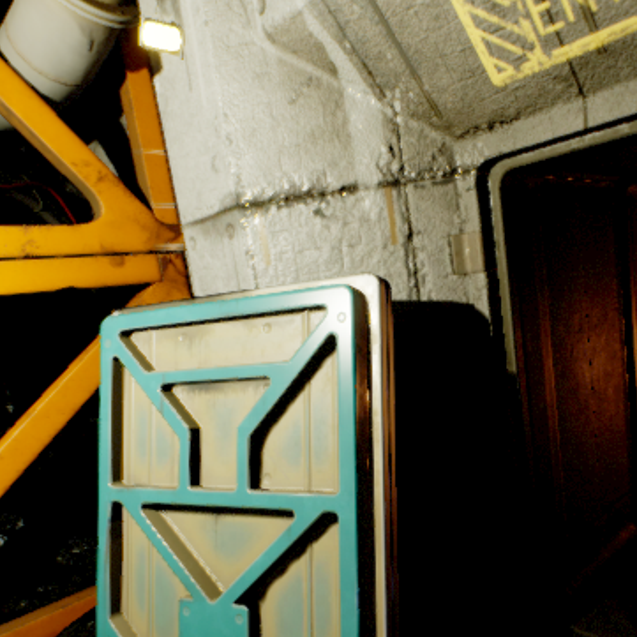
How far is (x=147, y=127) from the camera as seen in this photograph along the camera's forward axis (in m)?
4.33

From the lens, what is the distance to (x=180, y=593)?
2692 mm

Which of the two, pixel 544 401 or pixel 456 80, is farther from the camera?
pixel 544 401

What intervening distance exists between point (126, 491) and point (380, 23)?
2415 millimetres

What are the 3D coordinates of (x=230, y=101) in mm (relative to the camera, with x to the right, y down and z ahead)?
(-392, -1013, 2962)

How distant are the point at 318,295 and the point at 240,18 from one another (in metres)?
1.42

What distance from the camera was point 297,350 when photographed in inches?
96.4

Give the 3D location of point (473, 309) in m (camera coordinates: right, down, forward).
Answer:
(0.77, -0.04, 2.71)

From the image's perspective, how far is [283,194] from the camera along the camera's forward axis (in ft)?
9.60

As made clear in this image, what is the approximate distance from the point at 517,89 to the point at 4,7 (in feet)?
15.6

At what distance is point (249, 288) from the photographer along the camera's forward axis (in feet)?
9.89

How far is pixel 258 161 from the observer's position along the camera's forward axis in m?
2.95

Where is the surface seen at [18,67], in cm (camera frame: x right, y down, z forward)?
(-172, -144, 389)

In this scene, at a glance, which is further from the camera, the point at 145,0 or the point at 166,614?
the point at 145,0

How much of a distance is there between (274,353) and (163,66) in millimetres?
1754

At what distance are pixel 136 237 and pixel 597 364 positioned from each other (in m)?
3.19

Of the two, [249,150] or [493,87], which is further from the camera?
[249,150]

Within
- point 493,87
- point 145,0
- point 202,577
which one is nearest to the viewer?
point 493,87

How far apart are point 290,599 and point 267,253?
1.65 meters

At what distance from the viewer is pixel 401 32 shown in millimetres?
2439

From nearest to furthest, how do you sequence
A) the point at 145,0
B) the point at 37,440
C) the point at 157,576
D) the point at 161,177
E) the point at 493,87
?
the point at 493,87 < the point at 157,576 < the point at 145,0 < the point at 37,440 < the point at 161,177

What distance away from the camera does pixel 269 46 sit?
2.90 meters

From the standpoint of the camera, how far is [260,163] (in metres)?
2.95
